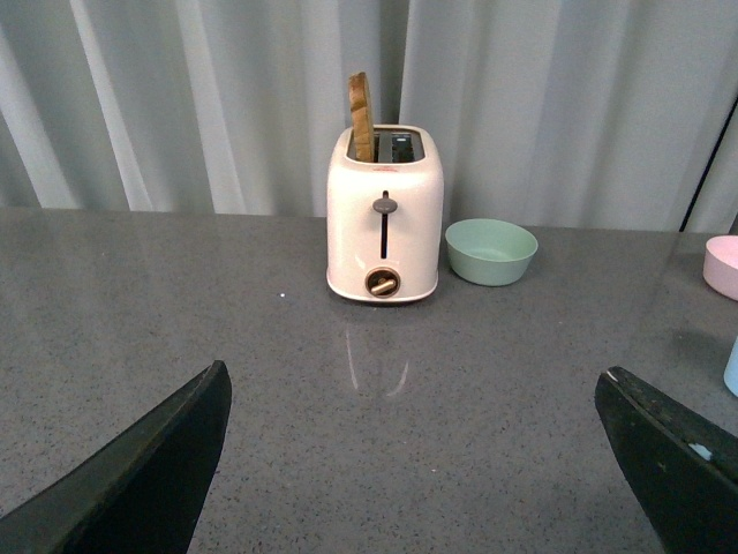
Q1. Is the gripper going to be short of the toaster near column 385, row 202 even after moving 10 cm in the direction it points?
A) Yes
B) No
A1. A

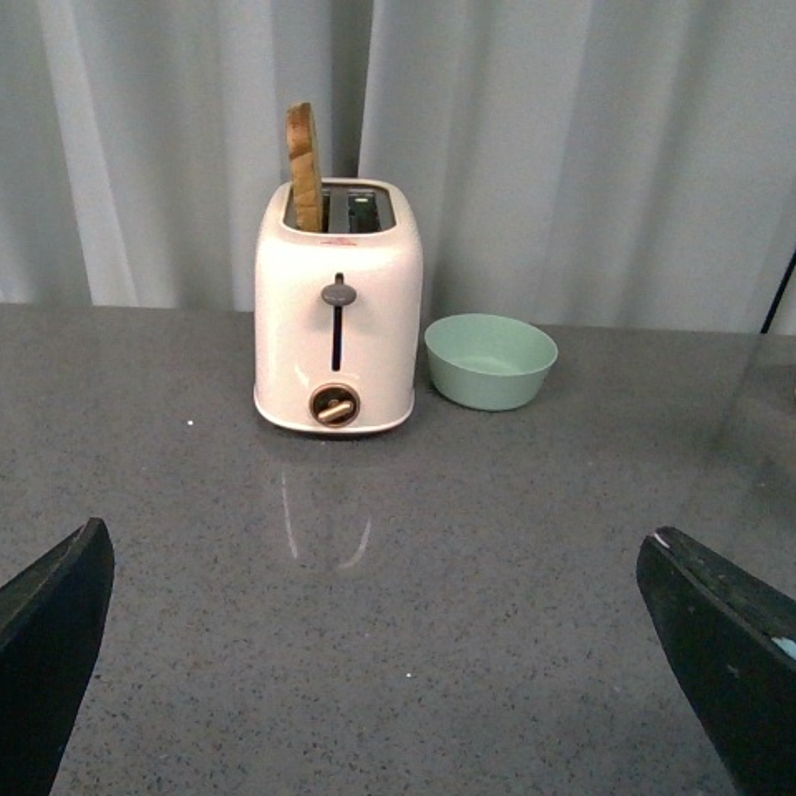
Q2. Is the gripper going to be short of the toaster near column 339, row 291 even after moving 50 cm in the direction it points?
A) No
B) Yes
A2. A

